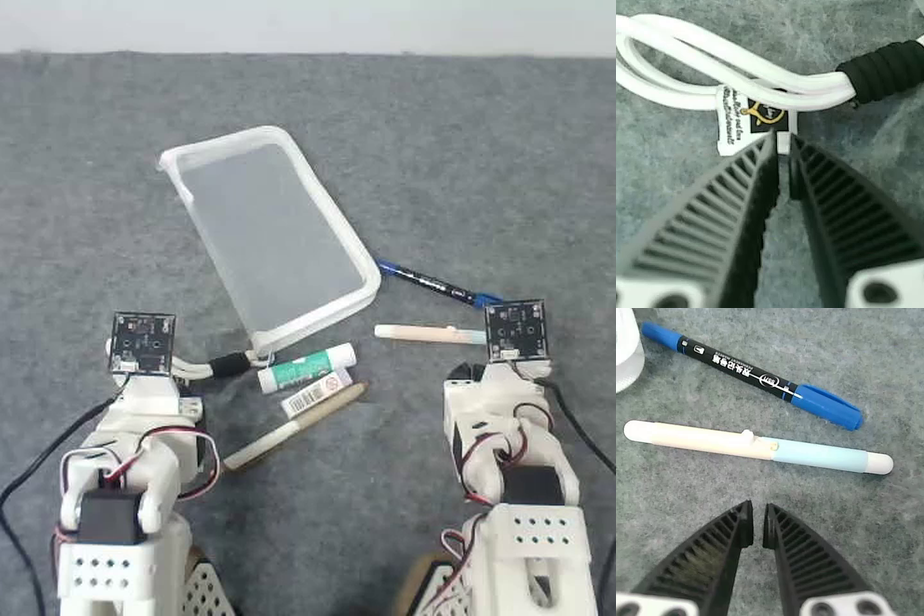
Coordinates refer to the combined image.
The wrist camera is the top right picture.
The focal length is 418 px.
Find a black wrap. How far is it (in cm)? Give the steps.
Position in the image: (889, 70)
Edge pixels: (877, 49), (894, 93)
Size in pixels = √((894 - 877)² + (93 - 49)²) = 47 px
True size ≈ 1.8 cm
Distance = focal length × true size / size in pixels = 418 × 1.8 / 47 = 16.0 cm
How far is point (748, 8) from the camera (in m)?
0.18
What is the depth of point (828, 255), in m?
0.09
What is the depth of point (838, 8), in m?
0.18
